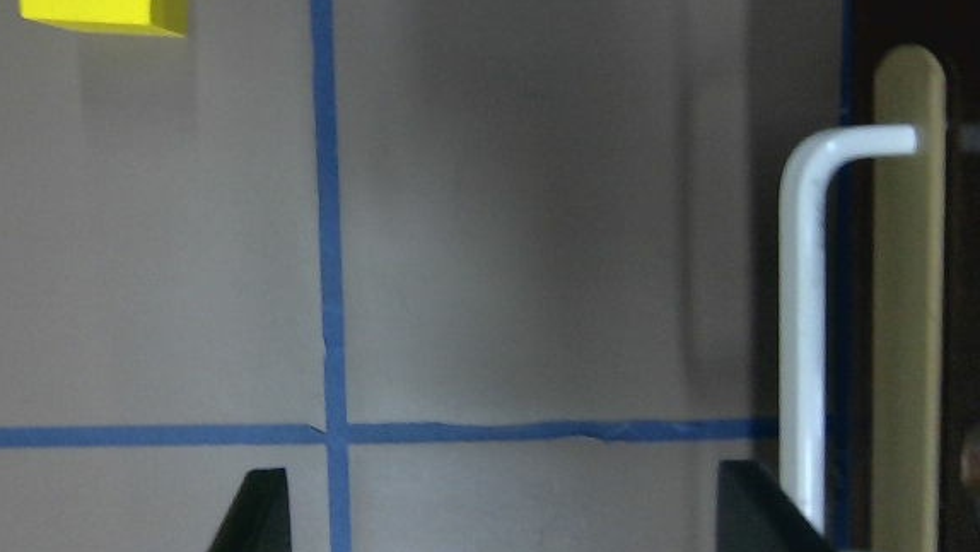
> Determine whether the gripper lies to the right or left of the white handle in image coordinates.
left
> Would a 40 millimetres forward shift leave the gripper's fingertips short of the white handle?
Yes.
